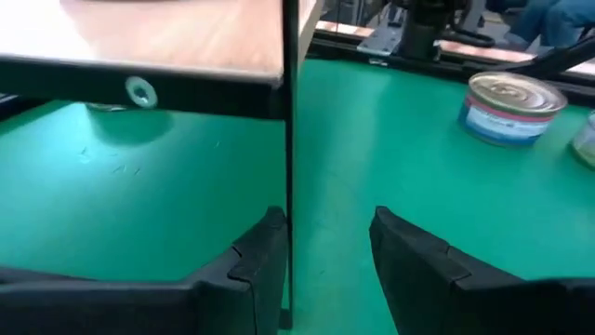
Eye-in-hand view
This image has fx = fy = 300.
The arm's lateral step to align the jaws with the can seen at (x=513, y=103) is 191 mm right.
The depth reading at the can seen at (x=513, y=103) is 282 mm.
